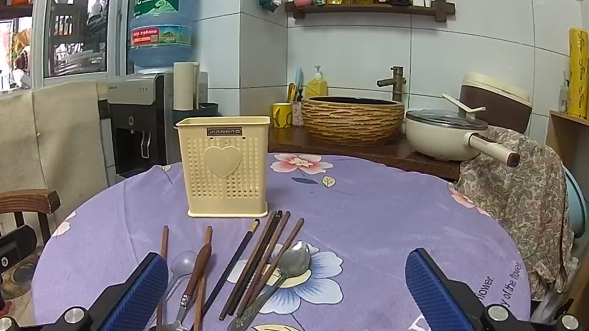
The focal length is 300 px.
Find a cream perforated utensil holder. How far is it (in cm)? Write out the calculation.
Pixel: (221, 151)
Opposite edges: (183, 166), (265, 166)
Apparent size = 265 - 183 = 82 px
True size ≈ 13.0 cm
Depth = focal length × true size / apparent size = 300 × 13.0 / 82 = 47.6 cm
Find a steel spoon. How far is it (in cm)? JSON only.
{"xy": [294, 262], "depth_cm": 33.9}
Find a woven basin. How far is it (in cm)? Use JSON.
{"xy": [331, 118], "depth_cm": 94.1}
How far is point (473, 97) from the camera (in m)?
0.893
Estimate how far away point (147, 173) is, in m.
0.653
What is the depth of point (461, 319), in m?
0.064
